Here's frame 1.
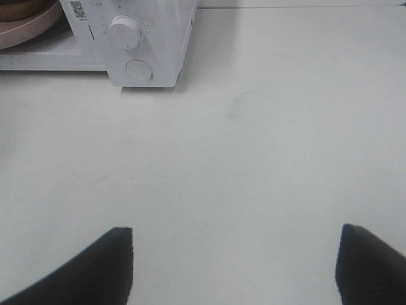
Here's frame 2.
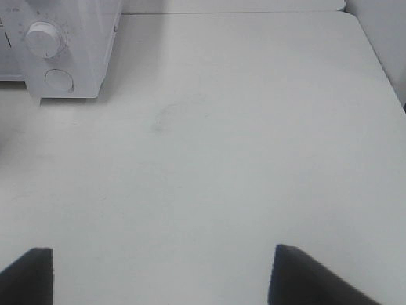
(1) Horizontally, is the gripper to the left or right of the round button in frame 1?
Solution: right
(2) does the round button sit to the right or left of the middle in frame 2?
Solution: left
